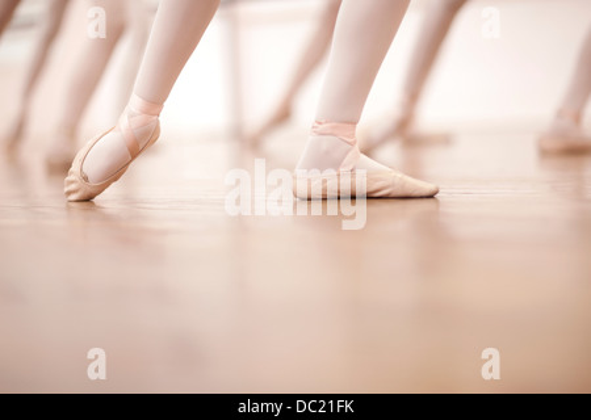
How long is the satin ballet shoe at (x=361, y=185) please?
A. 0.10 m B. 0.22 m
B.
